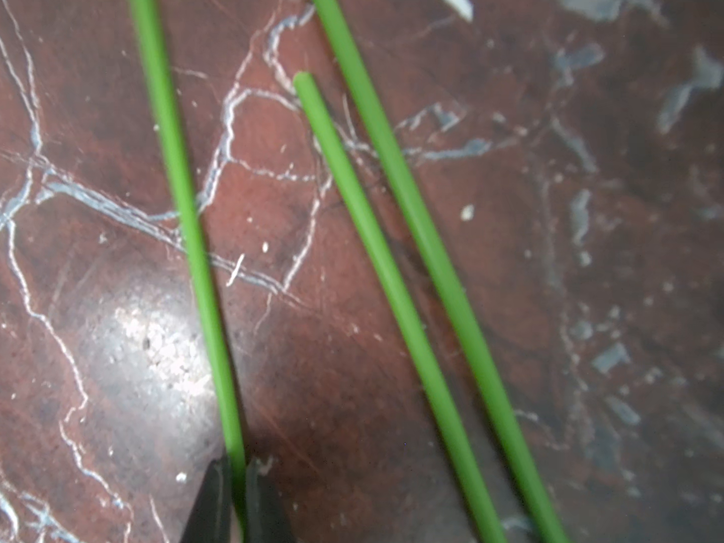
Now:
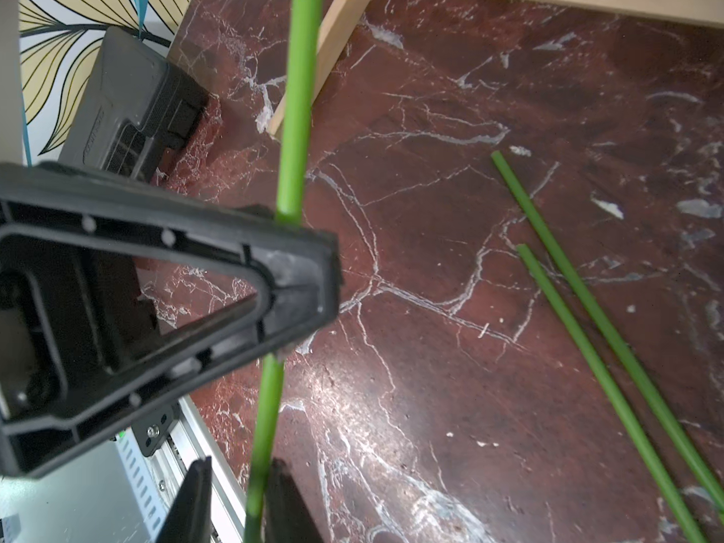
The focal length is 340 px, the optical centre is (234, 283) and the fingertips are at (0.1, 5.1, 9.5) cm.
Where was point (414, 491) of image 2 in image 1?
out of view
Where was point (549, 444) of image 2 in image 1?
[332, 475]
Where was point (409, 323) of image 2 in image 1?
[106, 263]
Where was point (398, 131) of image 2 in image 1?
out of view
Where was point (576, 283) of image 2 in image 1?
[394, 163]
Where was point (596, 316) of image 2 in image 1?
[419, 230]
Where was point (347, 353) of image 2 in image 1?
out of view
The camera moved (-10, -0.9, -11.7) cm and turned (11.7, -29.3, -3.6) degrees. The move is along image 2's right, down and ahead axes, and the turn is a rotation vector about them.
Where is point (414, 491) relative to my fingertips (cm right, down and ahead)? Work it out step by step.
In image 1: out of view, so can't triangulate
Depth by eye ≈ 21.2 cm
Right of the camera ≈ 11.3 cm
Down from the camera ≈ 12.2 cm
Offset = (right, down, depth) − fingertips = (11.3, 12.2, 21.2) − (0.1, 5.1, 9.5) = (11.2, 7.1, 11.7) cm
If I closed now, would that point be between the fingertips? no
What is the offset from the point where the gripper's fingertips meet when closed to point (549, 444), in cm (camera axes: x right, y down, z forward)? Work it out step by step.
In image 1: (332, 475)
Lens distortion: small
With the camera's turn undone = (332, 475) rotated by (-11.7, 29.3, 3.6) degrees = (606, 709)
Shift in y = 709 − 444 = 265 px
Pixels from centre = 709 − 283 = 426 px
Depth = (focal length × move down − pixels from centre × move ahead) ÷ shift = (340 × (-0.9) − 426 × (-11.7)) ÷ 265 = (-306 − (-4984.2)) ÷ 265 = 4678.2 ÷ 265 = 17.7 cm
Right of the camera ≈ 16.5 cm
Down from the camera ≈ 7.8 cm
Offset = (right, down, depth) − fingertips = (16.5, 7.8, 17.7) − (0.1, 5.1, 9.5) = (16.4, 2.7, 8.2) cm
If I closed now, would that point be between the fingertips? no
